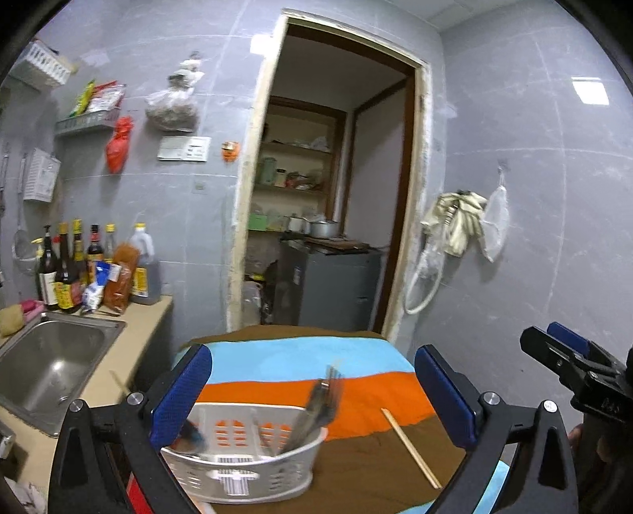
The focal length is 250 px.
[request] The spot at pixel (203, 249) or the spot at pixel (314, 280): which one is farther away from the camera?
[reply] The spot at pixel (314, 280).
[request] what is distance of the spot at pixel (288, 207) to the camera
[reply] Approximately 2.19 m.
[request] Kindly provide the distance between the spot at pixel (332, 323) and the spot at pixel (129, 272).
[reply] Approximately 1.11 m.
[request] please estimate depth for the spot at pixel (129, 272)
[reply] Approximately 0.57 m.
